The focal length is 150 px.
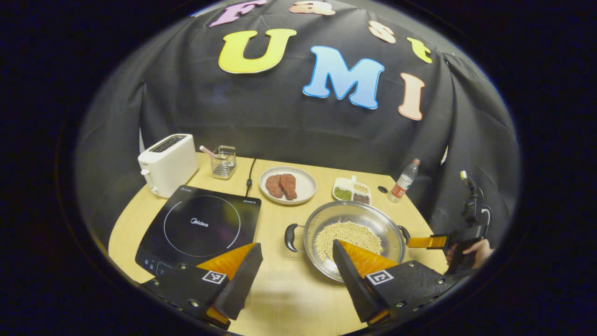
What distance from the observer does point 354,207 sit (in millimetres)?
426

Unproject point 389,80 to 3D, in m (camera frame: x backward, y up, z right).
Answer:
(-0.493, 0.504, 0.450)

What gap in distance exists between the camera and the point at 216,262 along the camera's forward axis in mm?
93

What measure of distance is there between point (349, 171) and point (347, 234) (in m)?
0.477

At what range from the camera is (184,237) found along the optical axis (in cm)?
23.4

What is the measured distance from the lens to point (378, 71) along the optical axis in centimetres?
47.0

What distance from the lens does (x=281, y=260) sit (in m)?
0.300

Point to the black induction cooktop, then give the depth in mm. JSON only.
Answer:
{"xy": [200, 228], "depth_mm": 273}

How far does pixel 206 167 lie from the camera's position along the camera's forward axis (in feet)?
1.906

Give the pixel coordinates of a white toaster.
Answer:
(168, 163)

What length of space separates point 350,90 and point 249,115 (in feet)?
1.540

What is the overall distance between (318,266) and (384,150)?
29.01 inches

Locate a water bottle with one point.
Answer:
[404, 180]

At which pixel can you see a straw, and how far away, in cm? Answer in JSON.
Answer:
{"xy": [207, 151], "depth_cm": 45.0}

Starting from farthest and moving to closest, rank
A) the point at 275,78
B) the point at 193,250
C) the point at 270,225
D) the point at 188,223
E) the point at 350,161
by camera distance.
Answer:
the point at 350,161 > the point at 275,78 > the point at 270,225 > the point at 188,223 > the point at 193,250

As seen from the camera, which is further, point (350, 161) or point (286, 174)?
point (350, 161)

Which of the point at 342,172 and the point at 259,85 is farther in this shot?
the point at 342,172

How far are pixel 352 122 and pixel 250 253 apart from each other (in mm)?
691

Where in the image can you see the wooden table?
(284, 298)

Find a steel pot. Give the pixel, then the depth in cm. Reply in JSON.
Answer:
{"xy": [352, 235], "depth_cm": 37.3}

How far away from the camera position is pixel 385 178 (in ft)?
2.585

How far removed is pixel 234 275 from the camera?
0.080 m

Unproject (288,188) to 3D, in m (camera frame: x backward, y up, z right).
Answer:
(-0.522, -0.071, -0.035)
